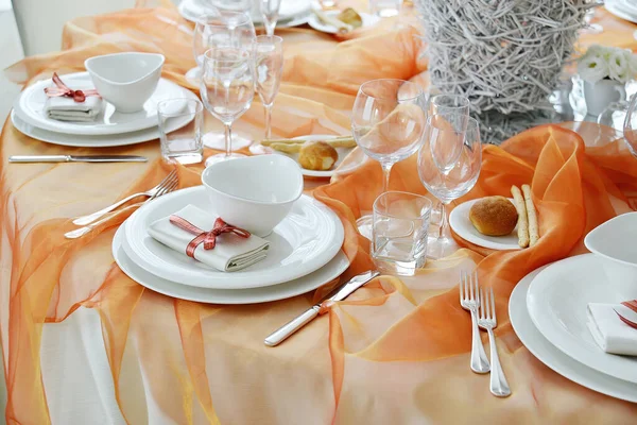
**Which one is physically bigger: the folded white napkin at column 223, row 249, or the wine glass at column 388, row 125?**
The wine glass.

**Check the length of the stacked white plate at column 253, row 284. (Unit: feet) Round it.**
1 ft.

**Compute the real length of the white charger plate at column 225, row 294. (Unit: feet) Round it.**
1 ft.

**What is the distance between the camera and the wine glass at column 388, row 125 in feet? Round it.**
5 ft.

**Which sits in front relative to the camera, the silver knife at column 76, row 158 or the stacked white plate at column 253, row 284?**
The stacked white plate.

